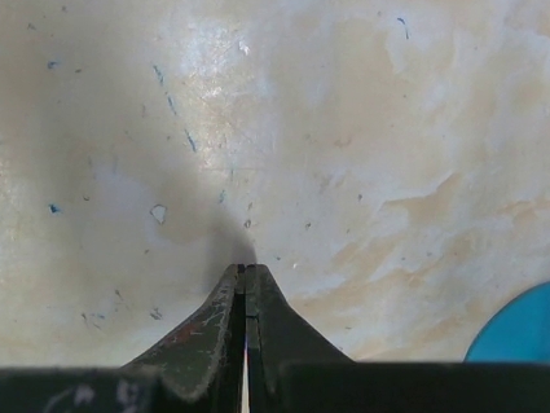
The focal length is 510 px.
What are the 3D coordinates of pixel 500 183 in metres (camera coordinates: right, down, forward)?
(0.076, -0.008, 0.173)

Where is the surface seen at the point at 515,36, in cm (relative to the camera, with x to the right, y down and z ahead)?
(7.2, -5.1, 15.2)

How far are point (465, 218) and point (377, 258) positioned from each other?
0.034 metres

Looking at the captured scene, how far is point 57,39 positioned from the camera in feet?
0.363

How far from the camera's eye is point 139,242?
136 mm

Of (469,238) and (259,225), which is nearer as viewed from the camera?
(259,225)

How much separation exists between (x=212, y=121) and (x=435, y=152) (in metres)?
0.072

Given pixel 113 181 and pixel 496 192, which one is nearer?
pixel 113 181

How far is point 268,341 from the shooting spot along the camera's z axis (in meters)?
0.090

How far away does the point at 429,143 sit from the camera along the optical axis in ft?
0.513

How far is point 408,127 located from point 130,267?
9.0 cm

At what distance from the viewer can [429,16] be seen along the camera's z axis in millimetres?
140

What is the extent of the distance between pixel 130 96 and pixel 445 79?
90 millimetres

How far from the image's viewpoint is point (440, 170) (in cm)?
16.2

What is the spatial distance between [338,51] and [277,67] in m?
0.017

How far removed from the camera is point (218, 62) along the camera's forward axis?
0.125 m

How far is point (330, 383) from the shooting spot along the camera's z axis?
0.111 ft

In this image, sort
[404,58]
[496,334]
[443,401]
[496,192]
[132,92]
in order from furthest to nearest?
1. [496,334]
2. [496,192]
3. [404,58]
4. [132,92]
5. [443,401]

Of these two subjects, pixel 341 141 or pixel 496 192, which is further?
pixel 496 192

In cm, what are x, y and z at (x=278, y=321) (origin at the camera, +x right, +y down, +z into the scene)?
(0.1, 2.3, 10.0)

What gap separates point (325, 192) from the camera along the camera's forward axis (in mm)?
150

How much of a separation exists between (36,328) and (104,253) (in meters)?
0.028

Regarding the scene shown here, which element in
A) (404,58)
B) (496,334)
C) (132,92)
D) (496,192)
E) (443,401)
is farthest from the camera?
(496,334)
